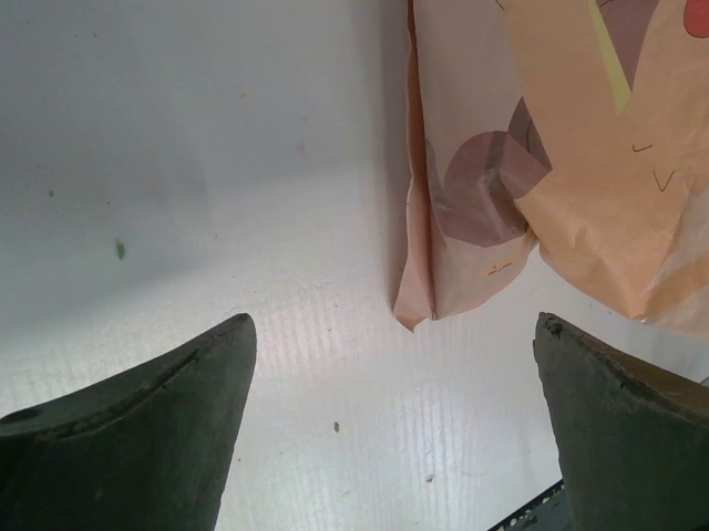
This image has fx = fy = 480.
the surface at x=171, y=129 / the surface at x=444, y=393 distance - 184 mm
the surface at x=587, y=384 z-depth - 102 mm
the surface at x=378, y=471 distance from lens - 245 mm
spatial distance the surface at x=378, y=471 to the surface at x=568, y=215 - 161 mm
